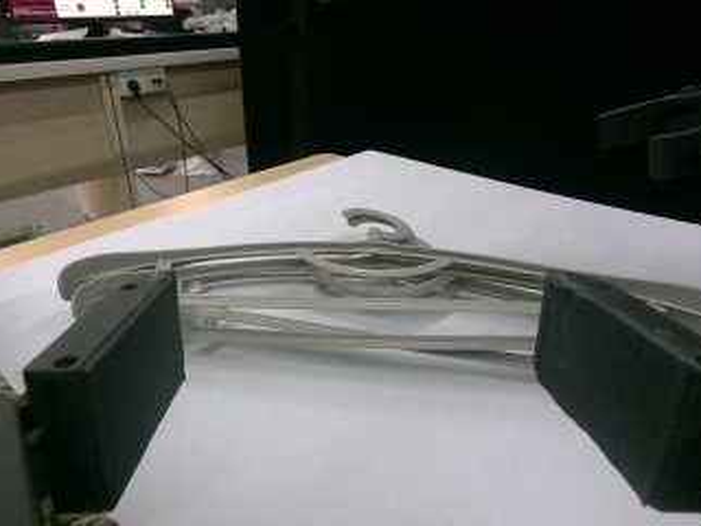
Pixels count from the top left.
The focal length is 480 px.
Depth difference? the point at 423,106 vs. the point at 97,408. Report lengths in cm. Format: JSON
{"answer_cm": 118.2}
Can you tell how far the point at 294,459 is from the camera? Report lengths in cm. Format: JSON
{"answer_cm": 24.7}
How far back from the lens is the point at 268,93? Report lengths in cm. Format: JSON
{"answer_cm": 155.2}
